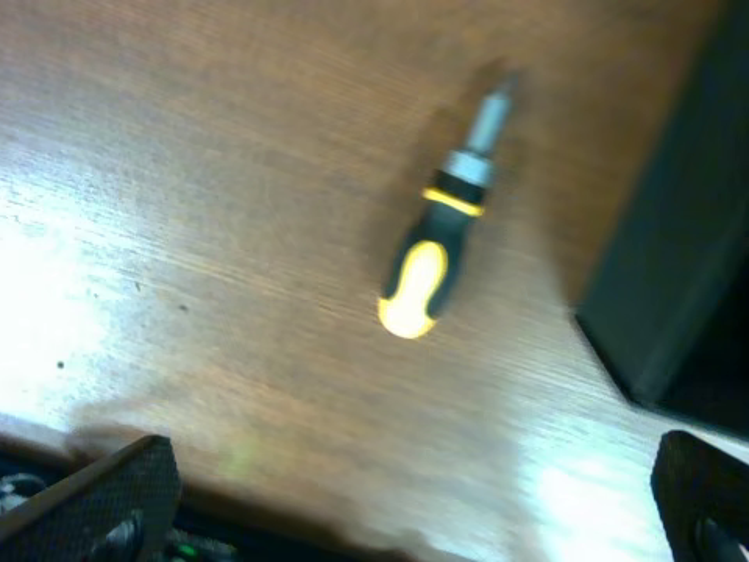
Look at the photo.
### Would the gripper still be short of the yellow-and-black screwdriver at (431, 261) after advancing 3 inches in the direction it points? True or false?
true

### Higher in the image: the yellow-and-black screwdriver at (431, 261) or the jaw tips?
the yellow-and-black screwdriver at (431, 261)

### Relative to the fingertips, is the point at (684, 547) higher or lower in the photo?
lower

